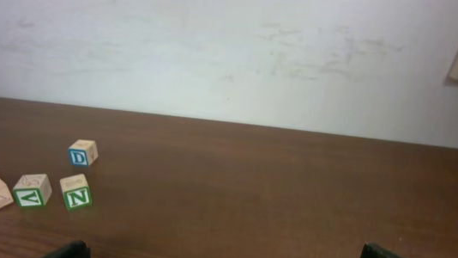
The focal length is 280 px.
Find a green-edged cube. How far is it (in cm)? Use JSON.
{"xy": [32, 190], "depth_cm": 34.6}
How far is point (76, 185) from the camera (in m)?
0.354
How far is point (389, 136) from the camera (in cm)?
60.5
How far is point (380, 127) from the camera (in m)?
0.599
